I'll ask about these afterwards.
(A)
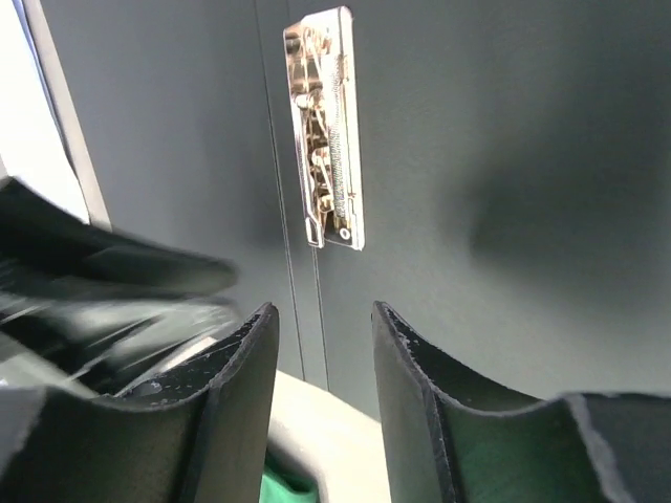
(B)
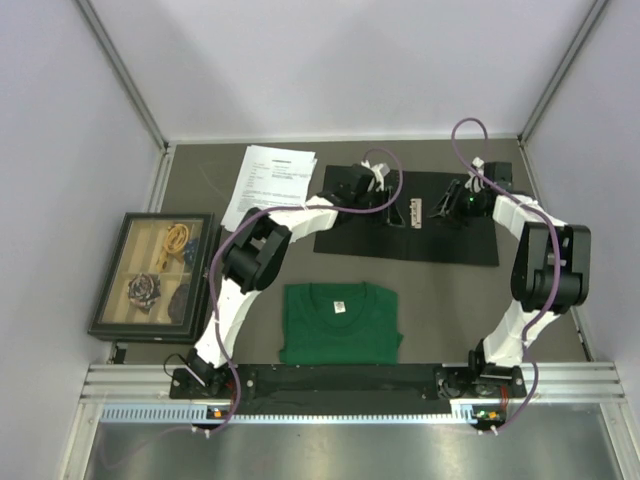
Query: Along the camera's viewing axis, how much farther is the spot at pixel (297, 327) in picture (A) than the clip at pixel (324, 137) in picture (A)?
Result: 7.1 centimeters
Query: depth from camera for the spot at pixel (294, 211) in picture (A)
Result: 22.0 centimeters
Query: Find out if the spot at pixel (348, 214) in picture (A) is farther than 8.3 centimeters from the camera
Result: yes
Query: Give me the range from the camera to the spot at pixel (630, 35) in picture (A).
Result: 11.1 centimeters
